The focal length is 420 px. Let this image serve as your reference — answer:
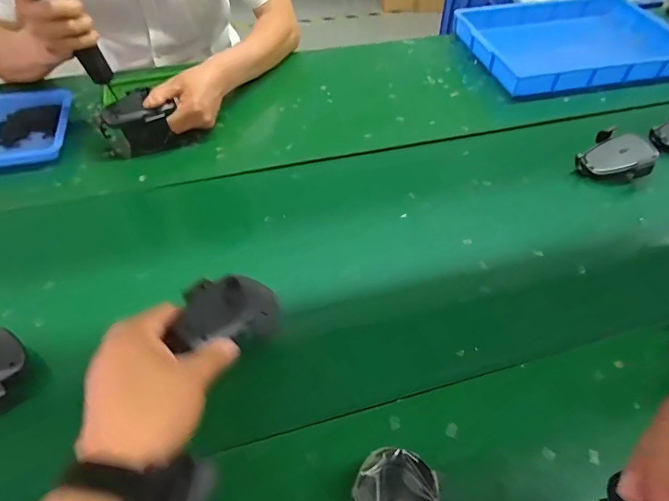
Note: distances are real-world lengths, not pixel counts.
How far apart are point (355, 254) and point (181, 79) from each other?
0.38 metres

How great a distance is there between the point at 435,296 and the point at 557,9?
0.77 m

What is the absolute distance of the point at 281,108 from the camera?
77.2 cm

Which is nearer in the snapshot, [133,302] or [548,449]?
[548,449]

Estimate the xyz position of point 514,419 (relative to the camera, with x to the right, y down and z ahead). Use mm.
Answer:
(178, 167, 398)

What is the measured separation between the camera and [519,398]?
0.41 meters

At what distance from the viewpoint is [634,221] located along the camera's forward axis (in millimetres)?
633

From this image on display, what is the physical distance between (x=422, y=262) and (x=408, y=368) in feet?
0.48

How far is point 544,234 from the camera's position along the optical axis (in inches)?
29.19

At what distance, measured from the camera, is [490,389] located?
16.44 inches

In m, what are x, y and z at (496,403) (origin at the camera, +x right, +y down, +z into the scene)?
(0.164, 0.155, 0.408)

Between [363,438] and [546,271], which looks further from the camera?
[546,271]

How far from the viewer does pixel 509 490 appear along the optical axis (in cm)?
36.4

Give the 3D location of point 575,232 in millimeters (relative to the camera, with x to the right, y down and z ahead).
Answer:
(421, -31, 709)

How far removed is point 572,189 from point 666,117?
208 mm

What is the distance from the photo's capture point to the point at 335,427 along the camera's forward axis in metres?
0.40

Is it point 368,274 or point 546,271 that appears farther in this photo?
point 546,271

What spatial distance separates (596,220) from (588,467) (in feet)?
1.43

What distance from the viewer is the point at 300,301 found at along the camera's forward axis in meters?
0.59

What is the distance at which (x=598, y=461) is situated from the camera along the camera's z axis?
1.205ft

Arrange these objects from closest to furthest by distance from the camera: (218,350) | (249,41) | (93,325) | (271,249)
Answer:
(218,350) → (93,325) → (271,249) → (249,41)

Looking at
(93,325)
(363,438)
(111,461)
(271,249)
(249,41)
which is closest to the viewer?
(111,461)

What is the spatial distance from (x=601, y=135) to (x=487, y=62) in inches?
10.82
